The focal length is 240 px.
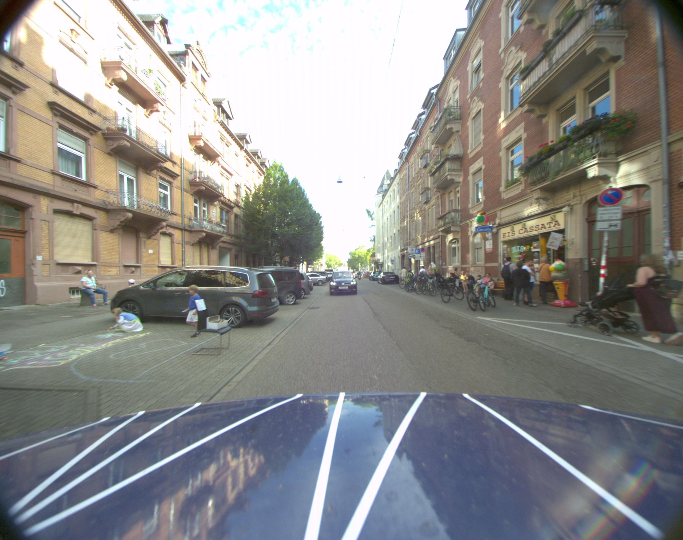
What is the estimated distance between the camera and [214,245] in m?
21.2

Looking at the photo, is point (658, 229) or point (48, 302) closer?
point (658, 229)

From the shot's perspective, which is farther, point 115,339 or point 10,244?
point 10,244

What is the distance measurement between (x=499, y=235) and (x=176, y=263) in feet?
67.3

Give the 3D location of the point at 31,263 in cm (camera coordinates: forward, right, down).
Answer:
(922, -1197, -35)

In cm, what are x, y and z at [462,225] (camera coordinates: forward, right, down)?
(1608, 802, -317)

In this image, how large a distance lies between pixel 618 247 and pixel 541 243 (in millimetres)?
2694

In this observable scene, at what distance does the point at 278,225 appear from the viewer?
25.7m

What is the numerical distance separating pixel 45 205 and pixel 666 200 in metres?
20.2

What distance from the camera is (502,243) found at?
1213 cm

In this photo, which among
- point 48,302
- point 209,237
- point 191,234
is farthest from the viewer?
point 209,237

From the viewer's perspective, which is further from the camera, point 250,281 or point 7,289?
point 7,289

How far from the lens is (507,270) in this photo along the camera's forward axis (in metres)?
10.3

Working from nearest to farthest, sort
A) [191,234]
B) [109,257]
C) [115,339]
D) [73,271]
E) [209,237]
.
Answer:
[115,339]
[73,271]
[109,257]
[191,234]
[209,237]

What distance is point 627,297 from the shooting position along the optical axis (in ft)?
15.7

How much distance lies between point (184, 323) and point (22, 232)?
8900 mm

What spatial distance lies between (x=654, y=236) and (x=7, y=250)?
2108cm

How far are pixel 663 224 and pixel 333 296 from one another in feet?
44.7

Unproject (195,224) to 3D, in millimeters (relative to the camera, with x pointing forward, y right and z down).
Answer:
(18465, -11357, -3684)

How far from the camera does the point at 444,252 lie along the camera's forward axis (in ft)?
62.9

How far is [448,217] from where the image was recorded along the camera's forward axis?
1852cm

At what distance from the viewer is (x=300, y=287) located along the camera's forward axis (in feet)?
38.3

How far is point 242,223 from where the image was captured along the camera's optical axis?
952 inches
